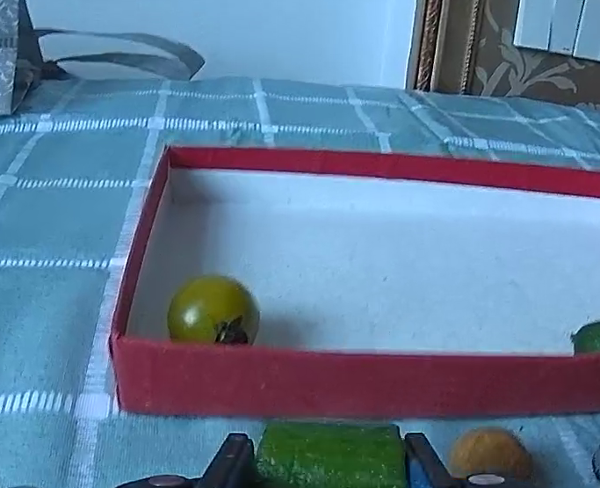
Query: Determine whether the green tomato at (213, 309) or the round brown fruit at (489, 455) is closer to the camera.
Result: the round brown fruit
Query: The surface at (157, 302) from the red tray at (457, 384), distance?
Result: approximately 132 mm
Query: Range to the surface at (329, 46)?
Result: approximately 761 mm
